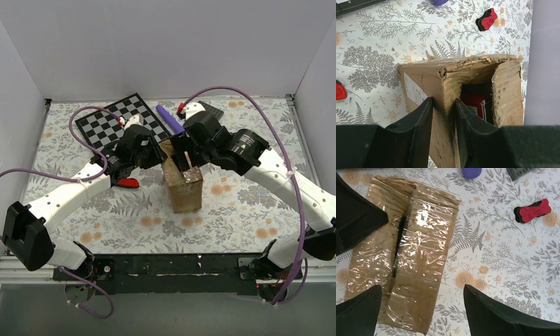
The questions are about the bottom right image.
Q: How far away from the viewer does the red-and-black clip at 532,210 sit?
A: 39.8 centimetres
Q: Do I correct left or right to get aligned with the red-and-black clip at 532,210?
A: right
